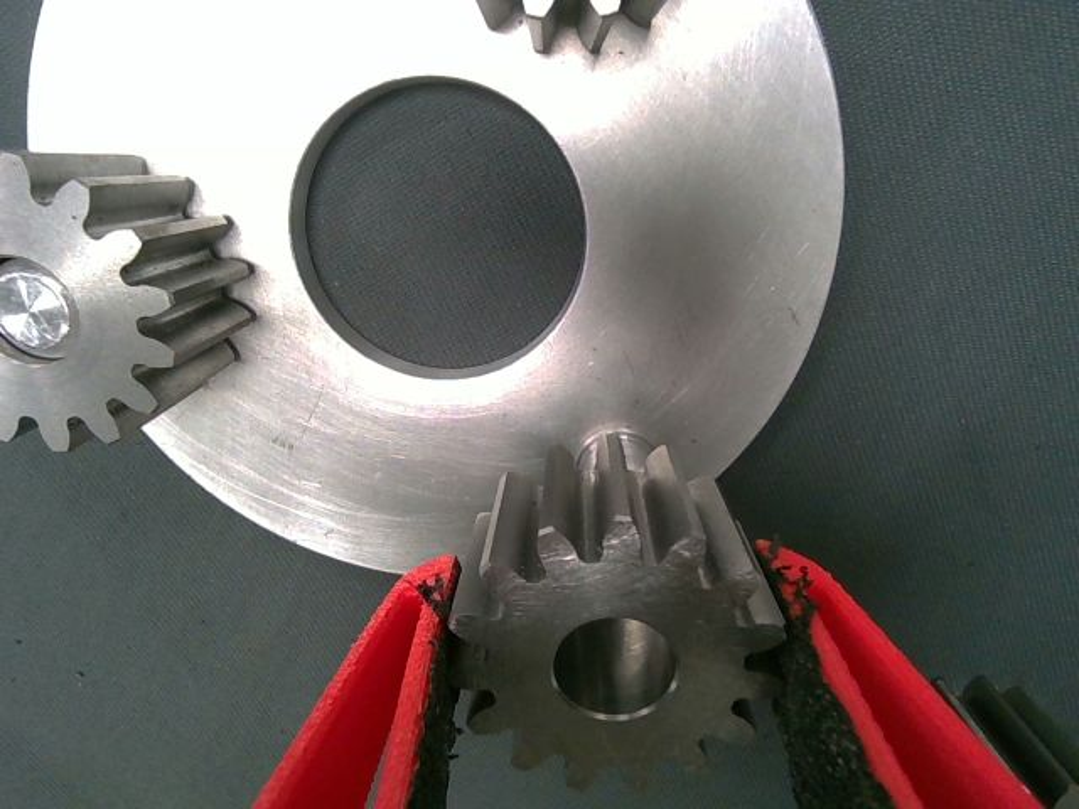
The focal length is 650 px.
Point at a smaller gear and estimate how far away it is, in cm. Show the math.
Location: (611, 644)
Edges: (555, 450), (656, 764)
Apparent span = √((656 - 555)² + (764 - 450)²) = 330 px
Physical span ≈ 4.3 cm
Distance = focal length · physical span / apparent span = 650 · 4.3 / 330 = 8.5 cm
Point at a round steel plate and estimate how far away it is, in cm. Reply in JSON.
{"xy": [708, 272], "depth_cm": 11.2}
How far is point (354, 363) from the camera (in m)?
0.117
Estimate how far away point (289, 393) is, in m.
0.119
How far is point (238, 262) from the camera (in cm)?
10.8
